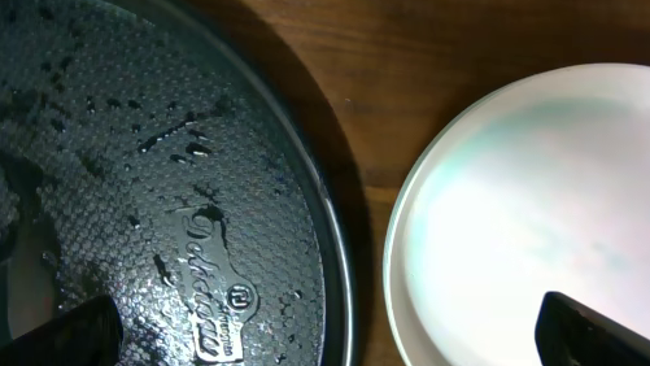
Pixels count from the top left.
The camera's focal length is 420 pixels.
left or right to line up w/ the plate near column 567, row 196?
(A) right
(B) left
A
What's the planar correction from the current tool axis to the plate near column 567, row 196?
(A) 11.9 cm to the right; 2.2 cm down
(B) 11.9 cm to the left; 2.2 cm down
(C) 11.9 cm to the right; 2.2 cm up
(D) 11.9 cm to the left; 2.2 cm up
A
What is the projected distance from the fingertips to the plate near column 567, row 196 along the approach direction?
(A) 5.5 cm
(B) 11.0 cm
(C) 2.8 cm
B
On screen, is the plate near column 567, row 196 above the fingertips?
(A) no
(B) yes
B
